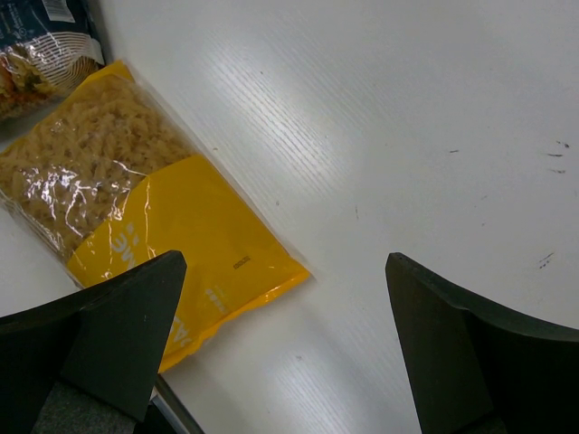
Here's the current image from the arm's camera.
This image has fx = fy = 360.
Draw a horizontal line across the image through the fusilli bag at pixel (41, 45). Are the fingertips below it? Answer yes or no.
Yes.
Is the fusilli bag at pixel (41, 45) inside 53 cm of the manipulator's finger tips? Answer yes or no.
Yes.
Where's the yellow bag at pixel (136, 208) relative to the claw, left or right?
left
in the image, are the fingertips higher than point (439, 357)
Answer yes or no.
Yes.
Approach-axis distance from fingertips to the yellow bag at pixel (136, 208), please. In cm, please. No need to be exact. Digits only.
11
